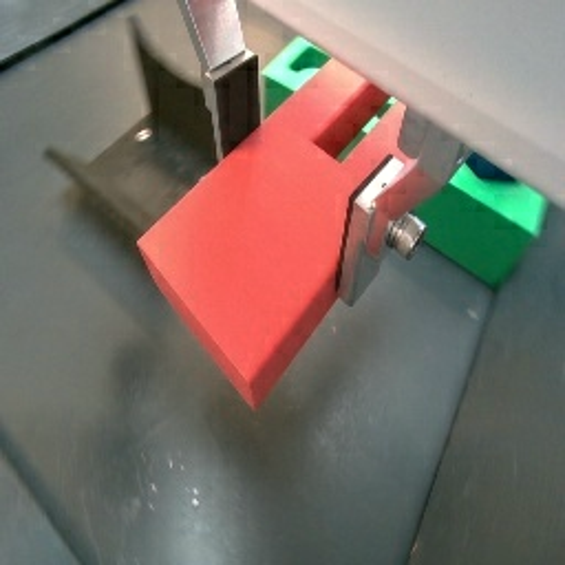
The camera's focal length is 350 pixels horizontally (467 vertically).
which nearer the red block seen at (261, 239) or the spot at pixel (548, 312)	The red block seen at (261, 239).
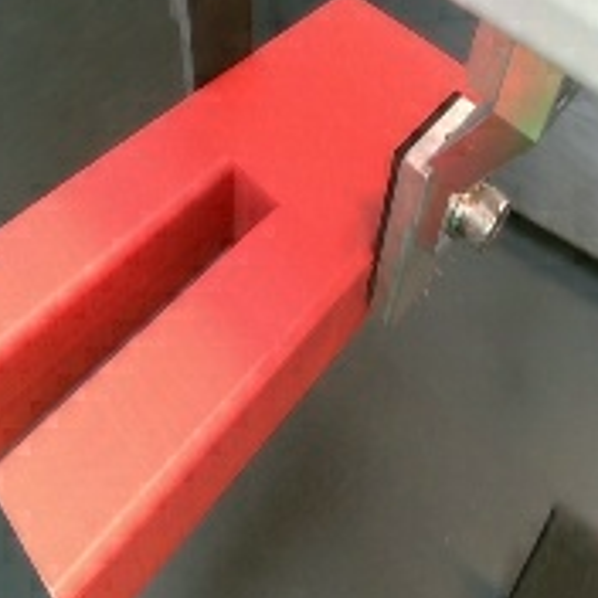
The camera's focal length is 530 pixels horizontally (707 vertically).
which nearer the red block seen at (164, 334) or the spot at pixel (429, 39)	The red block seen at (164, 334).
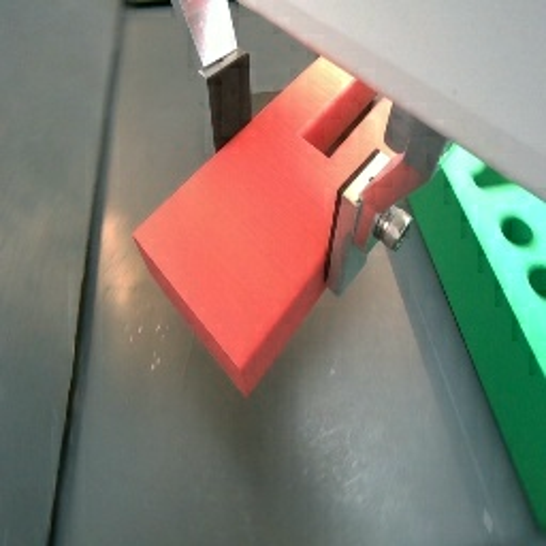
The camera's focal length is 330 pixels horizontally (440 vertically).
which nearer the block seen at (239, 246) or the spot at pixel (355, 24)	The spot at pixel (355, 24).
